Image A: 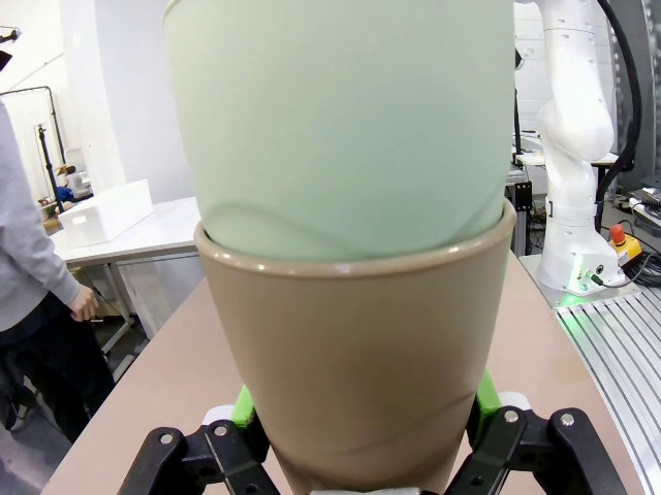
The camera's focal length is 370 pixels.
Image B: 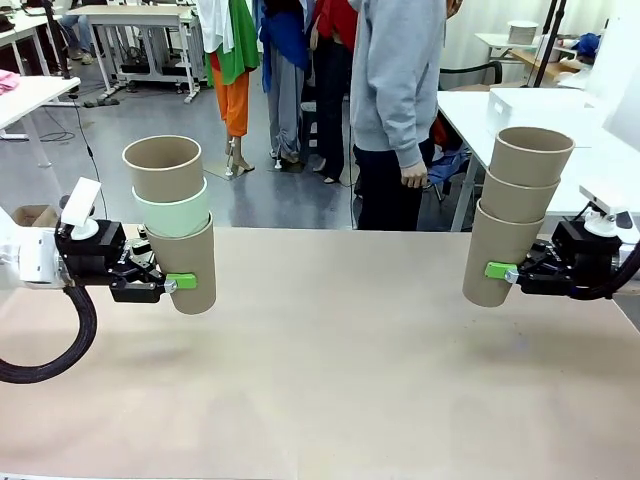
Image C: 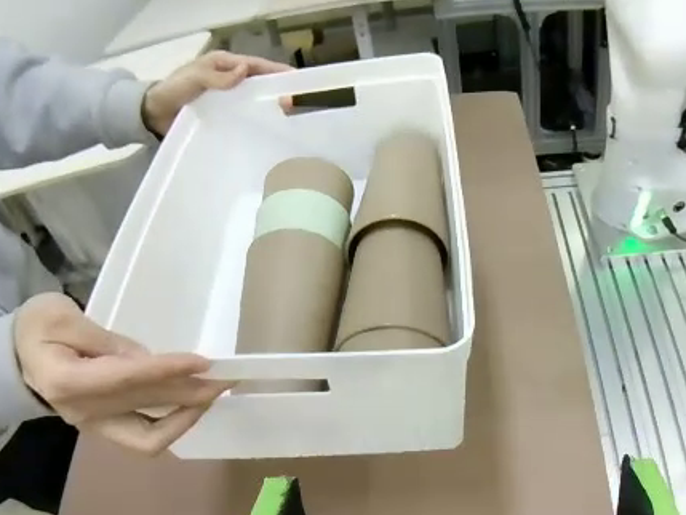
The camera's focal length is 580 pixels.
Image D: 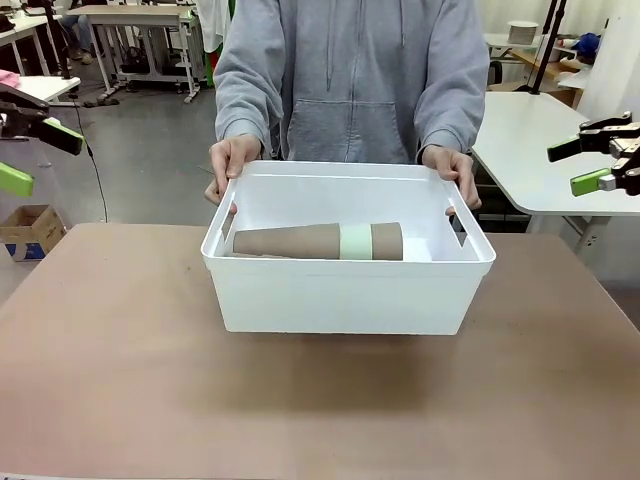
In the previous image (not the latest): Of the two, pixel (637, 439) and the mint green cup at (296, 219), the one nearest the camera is the mint green cup at (296, 219).
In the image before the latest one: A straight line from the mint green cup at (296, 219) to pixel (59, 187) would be 79in long.
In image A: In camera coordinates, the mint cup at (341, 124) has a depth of 2in.
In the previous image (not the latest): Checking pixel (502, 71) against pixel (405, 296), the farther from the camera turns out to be pixel (502, 71).
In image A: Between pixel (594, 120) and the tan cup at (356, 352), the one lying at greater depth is pixel (594, 120).
